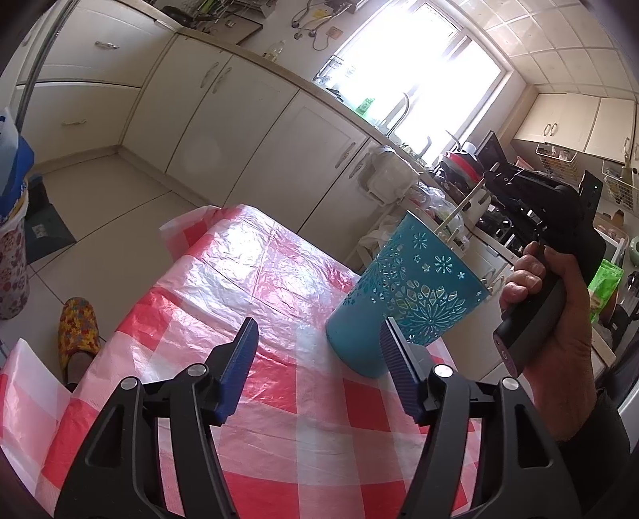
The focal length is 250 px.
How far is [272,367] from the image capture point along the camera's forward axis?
0.183 m

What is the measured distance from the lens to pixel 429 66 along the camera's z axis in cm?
126.4

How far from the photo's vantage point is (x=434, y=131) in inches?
58.28

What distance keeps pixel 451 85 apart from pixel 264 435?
7.059ft

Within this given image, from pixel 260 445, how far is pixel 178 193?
49.04 inches

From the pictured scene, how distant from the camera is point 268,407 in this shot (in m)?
0.149

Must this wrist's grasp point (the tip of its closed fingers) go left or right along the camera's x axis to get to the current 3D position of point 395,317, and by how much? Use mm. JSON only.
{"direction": "right", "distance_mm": 72}

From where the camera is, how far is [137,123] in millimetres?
869

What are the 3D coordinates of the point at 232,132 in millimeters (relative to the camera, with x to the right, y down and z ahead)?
(-381, -567, 948)

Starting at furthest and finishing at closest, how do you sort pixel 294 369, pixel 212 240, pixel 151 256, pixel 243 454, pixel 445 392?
1. pixel 151 256
2. pixel 212 240
3. pixel 294 369
4. pixel 243 454
5. pixel 445 392

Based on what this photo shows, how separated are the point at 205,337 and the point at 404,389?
0.144 m

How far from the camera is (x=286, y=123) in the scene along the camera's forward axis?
3.087 ft

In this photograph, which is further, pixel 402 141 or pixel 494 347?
pixel 402 141

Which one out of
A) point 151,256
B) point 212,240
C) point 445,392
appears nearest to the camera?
point 445,392

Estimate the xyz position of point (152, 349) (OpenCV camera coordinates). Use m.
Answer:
(-0.105, 0.057, 0.122)

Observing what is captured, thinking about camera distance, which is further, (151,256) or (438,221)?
(438,221)

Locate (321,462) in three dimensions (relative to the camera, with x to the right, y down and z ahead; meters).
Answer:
(0.003, 0.145, 0.131)

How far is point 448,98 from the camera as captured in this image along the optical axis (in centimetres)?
137.1

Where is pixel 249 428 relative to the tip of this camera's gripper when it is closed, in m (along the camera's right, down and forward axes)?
(-0.043, 0.074, -0.005)

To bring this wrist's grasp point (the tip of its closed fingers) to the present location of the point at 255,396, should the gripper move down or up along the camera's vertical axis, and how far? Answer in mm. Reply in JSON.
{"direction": "down", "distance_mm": 62}

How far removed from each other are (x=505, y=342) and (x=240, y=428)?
0.196 m

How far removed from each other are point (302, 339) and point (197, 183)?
109.2cm

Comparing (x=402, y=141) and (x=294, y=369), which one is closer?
(x=294, y=369)

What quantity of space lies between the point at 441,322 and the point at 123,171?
137.7 centimetres

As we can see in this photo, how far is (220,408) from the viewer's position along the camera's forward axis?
0.213 feet

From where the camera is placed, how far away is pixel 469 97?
1345 mm

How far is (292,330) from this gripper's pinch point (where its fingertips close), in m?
0.115
